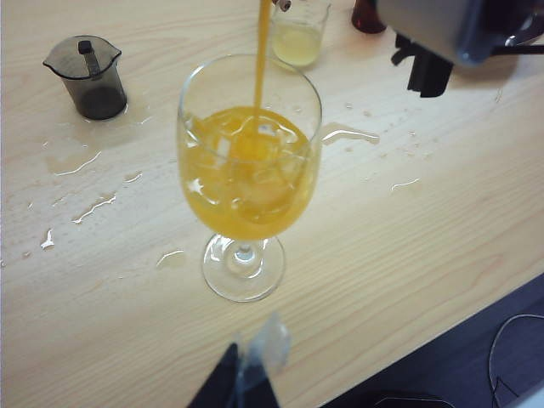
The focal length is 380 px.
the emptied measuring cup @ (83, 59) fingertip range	39.1 cm
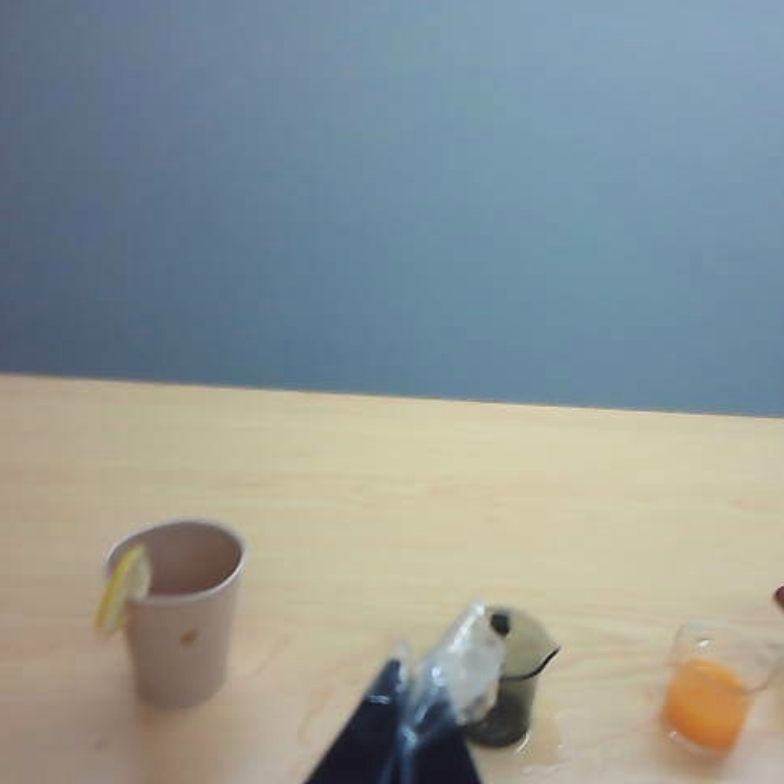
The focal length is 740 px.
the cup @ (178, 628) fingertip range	37.3 cm
